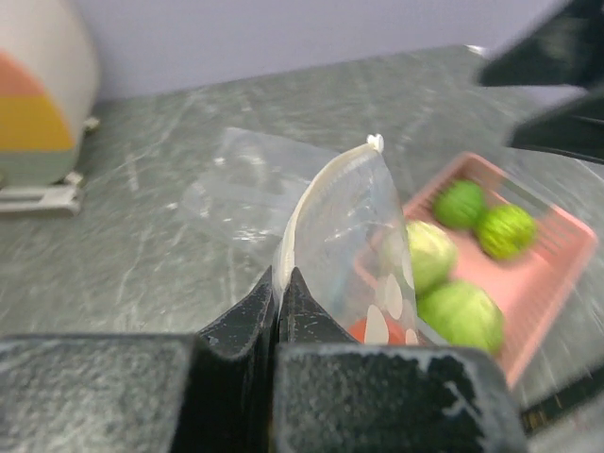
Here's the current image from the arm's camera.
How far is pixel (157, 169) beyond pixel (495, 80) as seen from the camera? 29.7 cm
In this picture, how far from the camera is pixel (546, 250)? 54.6 cm
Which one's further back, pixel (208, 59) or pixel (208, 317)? Pixel (208, 59)
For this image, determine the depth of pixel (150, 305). 46.3 cm
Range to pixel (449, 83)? 80.7 cm
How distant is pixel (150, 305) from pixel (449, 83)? 74.7 cm
